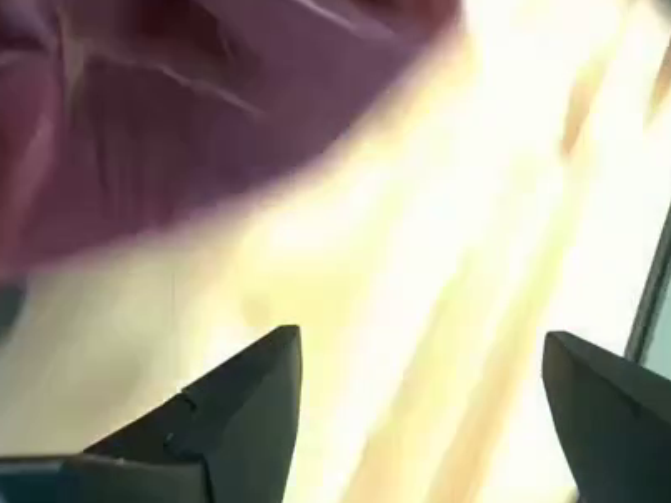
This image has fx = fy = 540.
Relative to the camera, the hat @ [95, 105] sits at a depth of 0.243 meters.
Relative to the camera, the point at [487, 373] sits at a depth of 0.298 meters.
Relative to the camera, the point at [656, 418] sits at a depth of 0.067 meters.
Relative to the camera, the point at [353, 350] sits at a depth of 0.273 meters.
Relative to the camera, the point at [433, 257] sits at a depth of 0.299 meters.
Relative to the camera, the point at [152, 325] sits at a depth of 0.242 meters.
